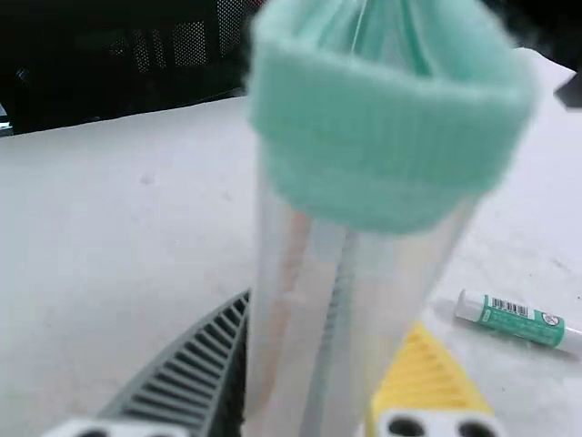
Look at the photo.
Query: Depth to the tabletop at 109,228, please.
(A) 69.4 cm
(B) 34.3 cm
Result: B
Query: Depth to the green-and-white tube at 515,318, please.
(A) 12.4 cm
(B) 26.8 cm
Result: B
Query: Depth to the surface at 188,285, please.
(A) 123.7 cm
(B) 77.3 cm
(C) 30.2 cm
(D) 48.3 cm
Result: C
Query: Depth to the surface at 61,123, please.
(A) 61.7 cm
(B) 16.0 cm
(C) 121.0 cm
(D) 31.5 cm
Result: A
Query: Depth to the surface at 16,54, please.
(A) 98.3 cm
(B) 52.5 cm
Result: B
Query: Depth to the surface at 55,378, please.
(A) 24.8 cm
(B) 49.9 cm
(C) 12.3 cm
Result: A
